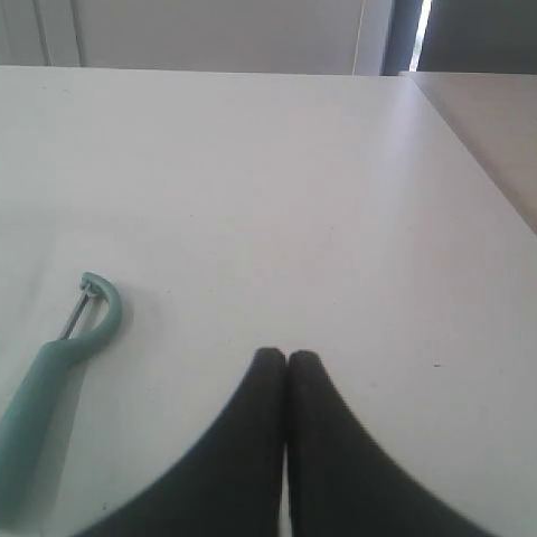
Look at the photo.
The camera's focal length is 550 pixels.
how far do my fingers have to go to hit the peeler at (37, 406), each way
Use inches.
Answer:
left: 4.7 inches, down: 3.7 inches and forward: 4.8 inches
